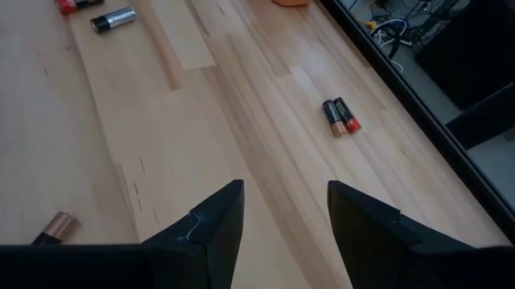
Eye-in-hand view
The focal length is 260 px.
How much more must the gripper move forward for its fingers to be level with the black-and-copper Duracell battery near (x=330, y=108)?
22.2 cm
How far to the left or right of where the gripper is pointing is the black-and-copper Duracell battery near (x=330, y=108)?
7.5 cm right
